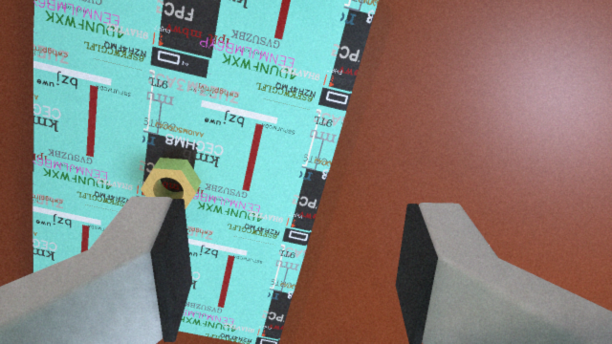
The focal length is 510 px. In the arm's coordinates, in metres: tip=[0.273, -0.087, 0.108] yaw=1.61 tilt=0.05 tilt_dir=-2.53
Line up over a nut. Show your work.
Nut: at (174, 171)
Where the gripper would land: (309, 48)
Gap right in the picture ≈ -0.068 m
Gap up in the picture ≈ -0.063 m
Picture right, in the arm's axes = (cos(yaw), sin(yaw)) = (cos(1.61), sin(1.61)) = (-0.039, 0.999)
Picture up, in the arm's axes = (-sin(yaw), cos(yaw)) = (-0.999, -0.039)
Move = gap right * picture right + gap up * picture up = -0.068 * (-0.039, 0.999) + (-0.063) * (-0.999, -0.039) = (0.066, -0.065) m
Goal = tip + move = (0.273, -0.087) + (0.066, -0.065) = (0.339, -0.152) m
Distance to move = sqrt(0.066^2 + (-0.065)^2) = 0.093 m
Lined up before the move (within 0.02 m)? 0.093 >= 0.02, so no
